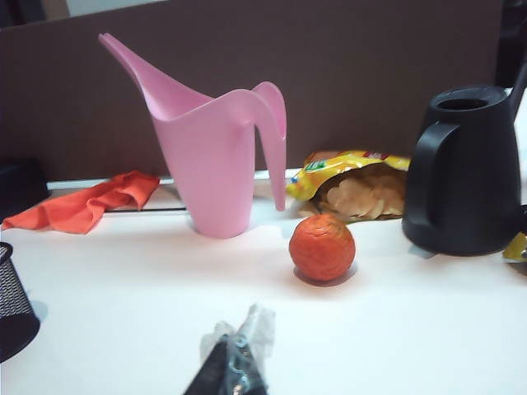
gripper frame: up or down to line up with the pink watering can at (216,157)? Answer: down
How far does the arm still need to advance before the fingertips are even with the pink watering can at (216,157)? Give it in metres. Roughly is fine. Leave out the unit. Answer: 0.37
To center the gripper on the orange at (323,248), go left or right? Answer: right
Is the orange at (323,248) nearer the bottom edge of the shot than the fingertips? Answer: no
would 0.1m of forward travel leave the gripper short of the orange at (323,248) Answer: yes
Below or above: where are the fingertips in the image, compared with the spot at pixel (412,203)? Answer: below
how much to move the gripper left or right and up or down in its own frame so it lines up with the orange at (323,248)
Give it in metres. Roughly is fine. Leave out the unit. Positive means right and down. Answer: [0.06, 0.17]
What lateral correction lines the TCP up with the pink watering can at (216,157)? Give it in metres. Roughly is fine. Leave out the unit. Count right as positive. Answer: -0.07
